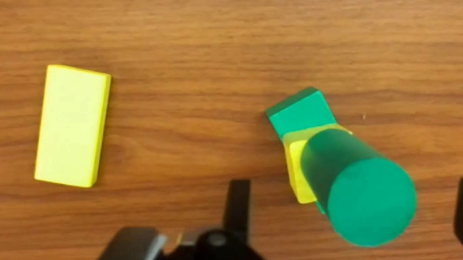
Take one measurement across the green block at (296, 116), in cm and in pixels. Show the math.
Real size ≈ 2.8 cm
Edges: (274, 128), (326, 102)
Size in pixels = √((326 − 274)² + (128 − 102)²) = 58 px
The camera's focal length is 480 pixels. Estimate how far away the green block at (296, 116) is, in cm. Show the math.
Depth = focal length × real size ÷ size in pixels = 480 × 2.8 ÷ 58 = 23.2 cm
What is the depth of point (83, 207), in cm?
26.6
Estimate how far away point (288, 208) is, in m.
0.274
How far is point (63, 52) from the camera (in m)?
0.249
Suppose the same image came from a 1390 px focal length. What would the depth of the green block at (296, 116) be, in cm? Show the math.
Depth = focal length × real size ÷ size in pixels = 1390 × 2.8 ÷ 58 = 67.1 cm
